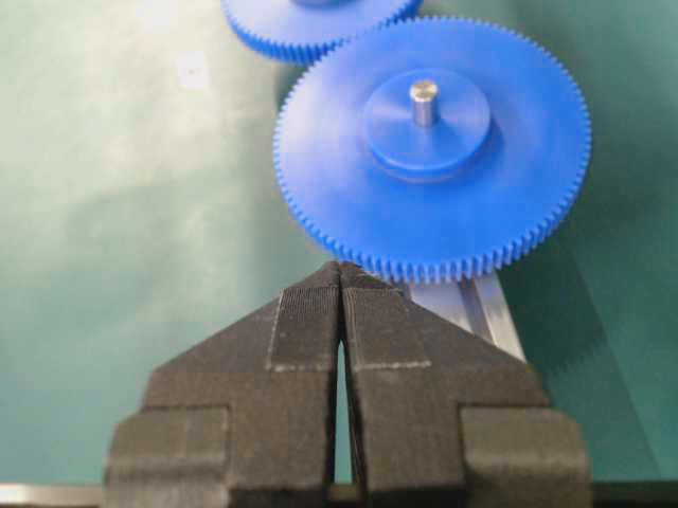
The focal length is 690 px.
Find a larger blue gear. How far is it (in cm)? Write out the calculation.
Position in the image: (443, 201)
Endpoints: (274, 150), (589, 150)
Size in pixels = 589 - 274 = 315 px
Physical size ≈ 14.4 cm
Depth = focal length * physical size / size in pixels = 690 * 14.4 / 315 = 31.5 cm
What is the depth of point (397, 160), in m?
0.308
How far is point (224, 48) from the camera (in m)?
0.451
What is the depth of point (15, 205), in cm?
41.7
